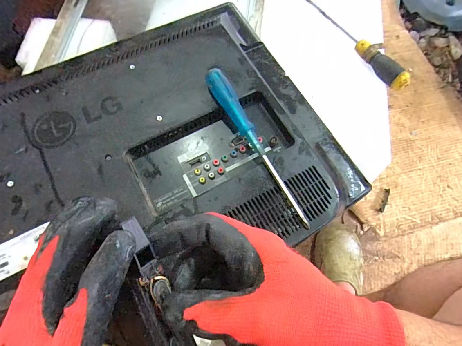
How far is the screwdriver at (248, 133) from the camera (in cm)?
37.6
